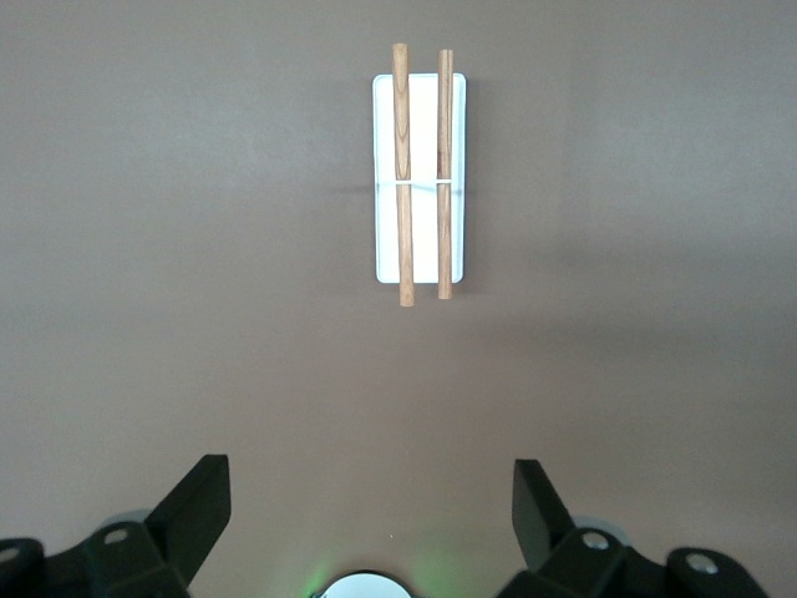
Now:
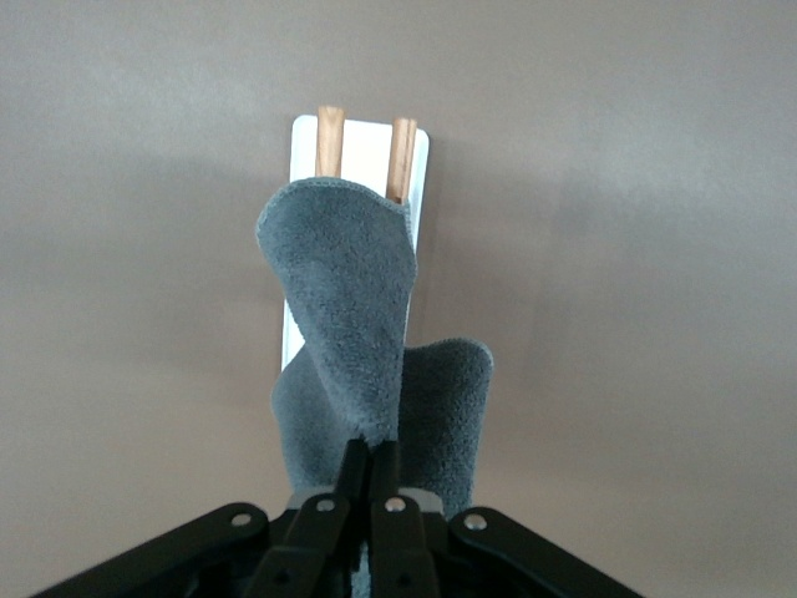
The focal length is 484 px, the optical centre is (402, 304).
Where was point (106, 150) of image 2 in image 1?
[253, 115]
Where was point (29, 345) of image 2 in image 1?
[205, 257]
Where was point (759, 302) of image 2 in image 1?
[746, 176]
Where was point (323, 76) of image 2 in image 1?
[389, 46]
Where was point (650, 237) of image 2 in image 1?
[643, 132]
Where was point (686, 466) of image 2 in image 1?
[709, 326]
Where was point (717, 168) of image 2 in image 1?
[689, 72]
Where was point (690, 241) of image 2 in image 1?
[677, 132]
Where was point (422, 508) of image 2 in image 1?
on the gripper
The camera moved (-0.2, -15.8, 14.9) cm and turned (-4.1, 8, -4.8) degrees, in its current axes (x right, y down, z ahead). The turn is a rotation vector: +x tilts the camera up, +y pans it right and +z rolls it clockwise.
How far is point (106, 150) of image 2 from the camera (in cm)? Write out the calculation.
Same point in image 1: (253, 115)
Lens distortion: small
Without the rotation = (253, 115) rotated by (4.1, -8, 4.8) degrees = (188, 46)
Disparity in y = 46 - 150 = -104 px
Pixels from centre = 46 - 304 = -258 px
Depth = (focal length · move down - pixels from centre · move ahead) / disparity = (484 · (-15.8) - (-258) · 14.9) / (-104) = (-7647.2 - (-3844.2)) / (-104) = -3803 / (-104) = 36.6 cm
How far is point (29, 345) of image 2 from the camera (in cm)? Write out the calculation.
Same point in image 1: (205, 257)
Lens distortion: small
Without the rotation = (205, 257) rotated by (4.1, -8, 4.8) degrees = (125, 196)
Disparity in y = 196 - 345 = -149 px
Pixels from centre = 196 - 304 = -108 px
Depth = (focal length · move down - pixels from centre · move ahead) / disparity = (484 · (-15.8) - (-108) · 14.9) / (-149) = (-7647.2 - (-1609.2)) / (-149) = -6038 / (-149) = 40.5 cm
